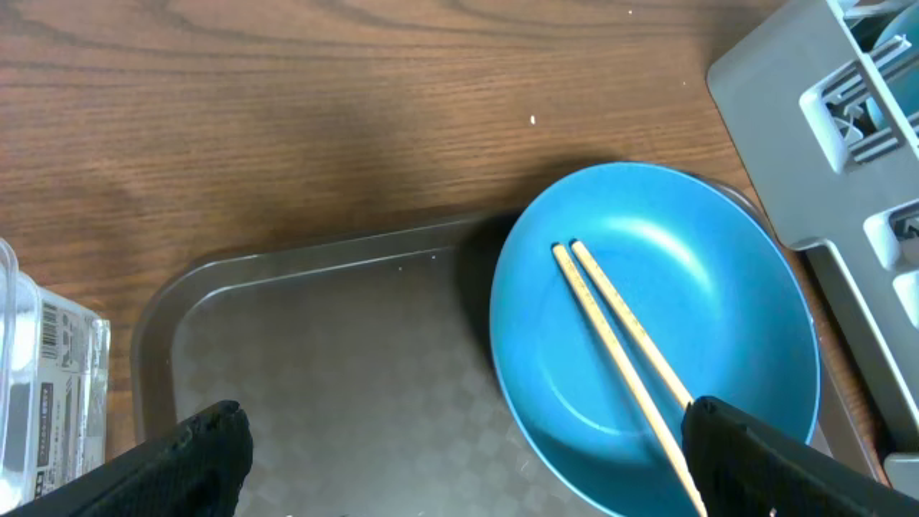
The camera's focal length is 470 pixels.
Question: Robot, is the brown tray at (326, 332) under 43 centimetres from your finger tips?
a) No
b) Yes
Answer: b)

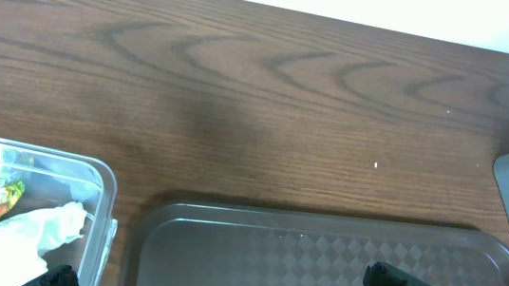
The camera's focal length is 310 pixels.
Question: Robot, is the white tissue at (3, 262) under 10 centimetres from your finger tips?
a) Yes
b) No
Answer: b)

